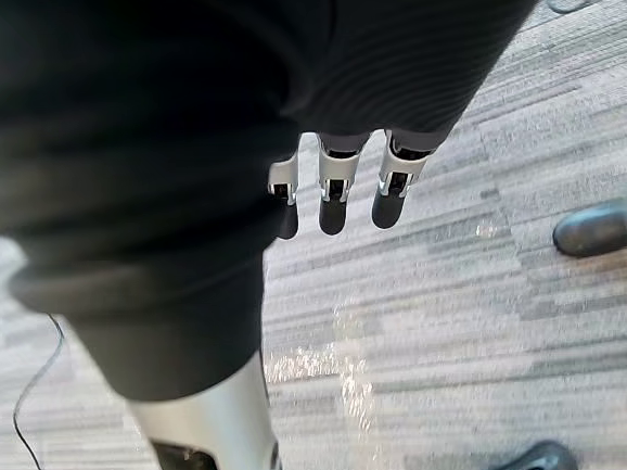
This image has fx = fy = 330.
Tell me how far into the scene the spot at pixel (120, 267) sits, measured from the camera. 50 millimetres
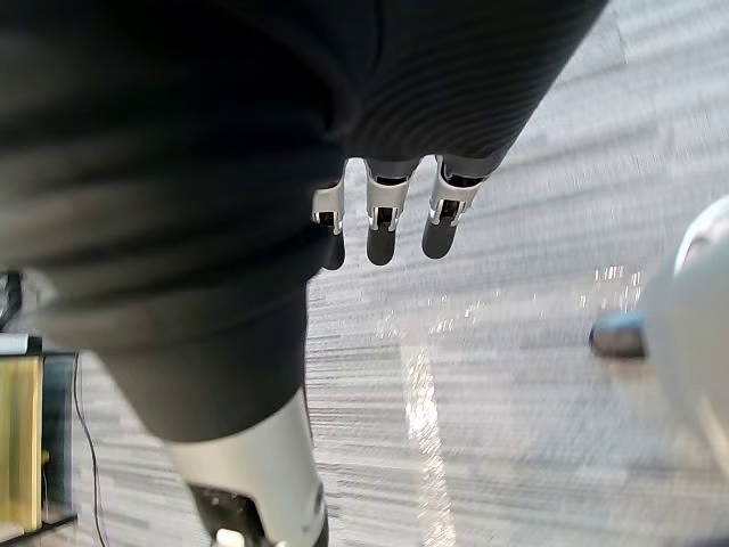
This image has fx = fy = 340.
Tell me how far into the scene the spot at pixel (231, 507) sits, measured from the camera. 63 millimetres
